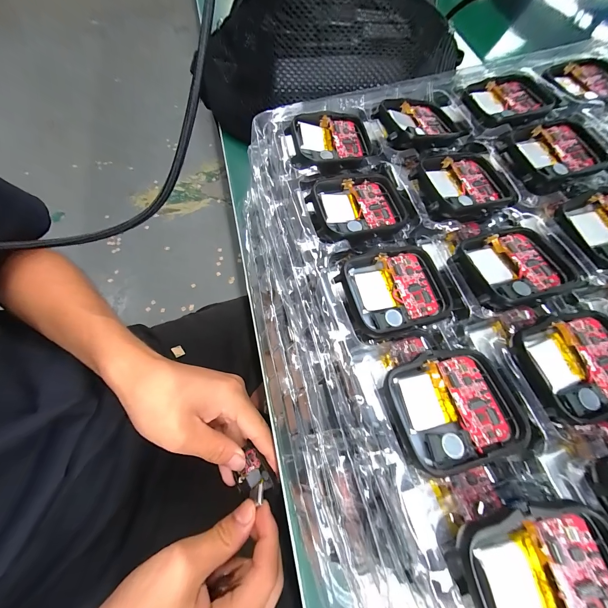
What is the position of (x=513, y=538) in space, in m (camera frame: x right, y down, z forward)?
(0.062, 0.069, 0.078)

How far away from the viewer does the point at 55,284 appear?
0.882 ft

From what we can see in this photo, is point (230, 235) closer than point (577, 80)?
No

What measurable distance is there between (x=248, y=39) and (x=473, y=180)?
244 millimetres

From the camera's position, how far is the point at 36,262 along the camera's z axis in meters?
0.278

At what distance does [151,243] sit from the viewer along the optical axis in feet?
3.469

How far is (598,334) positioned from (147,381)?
26.9 centimetres

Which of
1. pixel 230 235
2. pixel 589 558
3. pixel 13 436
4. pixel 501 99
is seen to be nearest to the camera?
pixel 589 558

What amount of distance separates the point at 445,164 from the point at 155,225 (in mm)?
1162

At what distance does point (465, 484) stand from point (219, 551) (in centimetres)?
18.3

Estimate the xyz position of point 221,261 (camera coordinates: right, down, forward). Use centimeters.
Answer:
(-32.1, -16.2, 103.3)

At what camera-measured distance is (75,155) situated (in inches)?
49.12

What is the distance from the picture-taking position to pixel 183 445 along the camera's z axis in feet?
0.662

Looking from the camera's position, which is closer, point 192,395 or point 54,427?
point 192,395

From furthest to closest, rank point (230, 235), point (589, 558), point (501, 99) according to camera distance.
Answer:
point (230, 235), point (501, 99), point (589, 558)

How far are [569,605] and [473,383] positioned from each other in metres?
0.060

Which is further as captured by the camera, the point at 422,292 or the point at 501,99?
the point at 501,99

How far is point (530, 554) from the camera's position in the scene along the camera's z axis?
77 mm

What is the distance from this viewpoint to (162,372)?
219mm

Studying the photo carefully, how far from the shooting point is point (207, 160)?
117.8cm

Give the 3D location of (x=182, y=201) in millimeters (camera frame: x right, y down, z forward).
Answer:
(-503, -423, 1109)

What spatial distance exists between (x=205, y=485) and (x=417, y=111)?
433 millimetres

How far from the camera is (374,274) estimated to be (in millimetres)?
120
